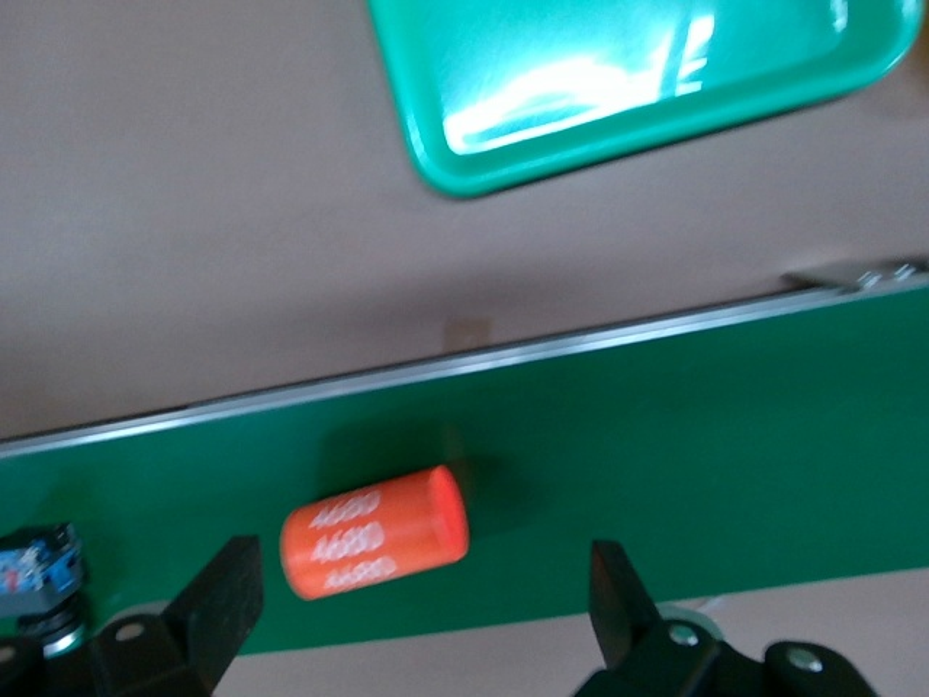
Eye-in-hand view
Q1. Give a pixel on an orange cylinder, and its distance along the optical axis in centimeters.
A1. 376,532, 25.3 cm

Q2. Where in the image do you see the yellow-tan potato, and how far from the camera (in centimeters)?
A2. Not in frame.

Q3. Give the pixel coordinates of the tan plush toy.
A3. Tan plush toy not found.

Q4. Should the end effector go left or right so it's aligned with the green tray at pixel 479,174?
A4. Right.

Q5. Across and up/down, how far is the conveyor belt at pixel 725,423 from where the TCP is pointing?
A5. Right: 13.6 cm and up: 1.2 cm.

